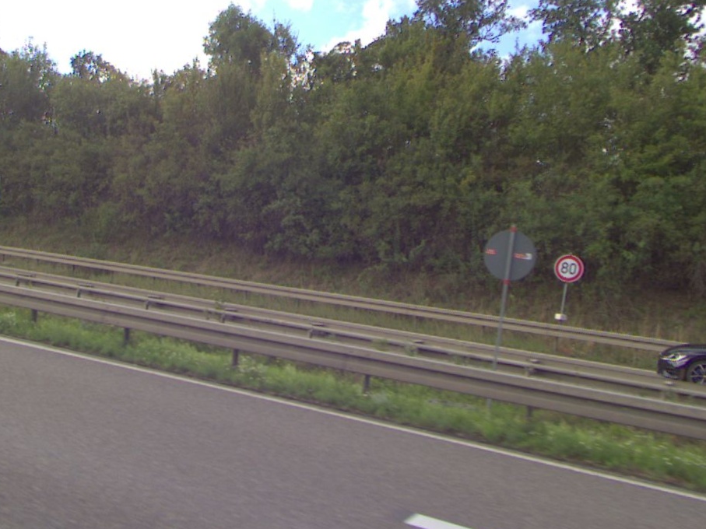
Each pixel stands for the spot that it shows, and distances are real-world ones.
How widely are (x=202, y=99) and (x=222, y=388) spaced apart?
26111 millimetres

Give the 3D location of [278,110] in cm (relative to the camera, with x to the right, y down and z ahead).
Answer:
(-330, -645, 3338)

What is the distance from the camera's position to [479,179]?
28179mm

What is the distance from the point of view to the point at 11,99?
4264 cm

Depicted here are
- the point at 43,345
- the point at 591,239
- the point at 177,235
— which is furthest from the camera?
the point at 177,235

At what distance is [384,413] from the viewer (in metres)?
9.46

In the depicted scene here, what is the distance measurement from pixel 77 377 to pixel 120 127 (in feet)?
102

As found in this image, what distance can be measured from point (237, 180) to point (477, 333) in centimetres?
1143

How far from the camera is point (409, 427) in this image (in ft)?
29.6

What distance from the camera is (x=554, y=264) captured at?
83.8ft

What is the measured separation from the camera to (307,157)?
1156 inches

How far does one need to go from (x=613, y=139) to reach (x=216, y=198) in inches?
590

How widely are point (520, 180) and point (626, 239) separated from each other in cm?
424

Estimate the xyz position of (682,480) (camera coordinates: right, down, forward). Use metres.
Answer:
(3.22, 2.08, 8.30)

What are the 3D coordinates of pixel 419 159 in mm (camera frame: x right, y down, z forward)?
(2333, -3676, 28960)

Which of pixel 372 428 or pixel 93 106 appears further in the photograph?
pixel 93 106

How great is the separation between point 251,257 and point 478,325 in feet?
32.3

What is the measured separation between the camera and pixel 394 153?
30534 mm

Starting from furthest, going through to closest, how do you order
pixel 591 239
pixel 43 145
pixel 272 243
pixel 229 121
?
pixel 43 145 > pixel 229 121 > pixel 272 243 > pixel 591 239

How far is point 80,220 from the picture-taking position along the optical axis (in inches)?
1311

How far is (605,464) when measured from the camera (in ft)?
28.1
